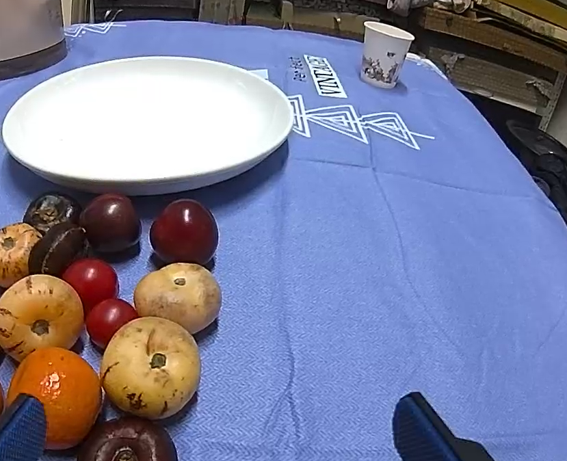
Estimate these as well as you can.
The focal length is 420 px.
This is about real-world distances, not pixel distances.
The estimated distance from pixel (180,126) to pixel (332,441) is 307 millimeters.
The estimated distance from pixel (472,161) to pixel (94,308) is 412 millimeters.
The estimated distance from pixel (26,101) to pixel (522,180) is 530 millimeters.
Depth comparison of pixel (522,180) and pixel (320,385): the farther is pixel (522,180).
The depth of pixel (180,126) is 382 millimeters.
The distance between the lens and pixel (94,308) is 201 millimeters.
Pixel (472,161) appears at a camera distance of 438 millimeters.
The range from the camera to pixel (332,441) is 182 millimeters.
